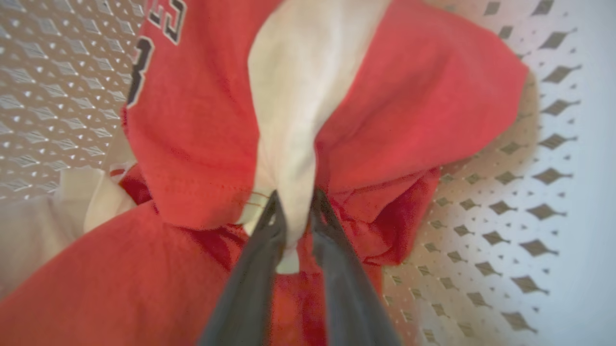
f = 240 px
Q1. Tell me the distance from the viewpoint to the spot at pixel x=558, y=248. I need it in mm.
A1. Roughly 70 mm.

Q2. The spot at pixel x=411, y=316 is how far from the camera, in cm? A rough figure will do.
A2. 12 cm from the camera.

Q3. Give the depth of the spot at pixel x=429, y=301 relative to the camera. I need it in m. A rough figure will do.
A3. Somewhere near 0.11 m.

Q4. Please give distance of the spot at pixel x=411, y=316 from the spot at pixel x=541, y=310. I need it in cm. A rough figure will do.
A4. approx 6 cm

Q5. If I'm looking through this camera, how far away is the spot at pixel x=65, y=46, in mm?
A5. I'd say 98 mm.

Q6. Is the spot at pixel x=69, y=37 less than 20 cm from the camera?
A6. yes

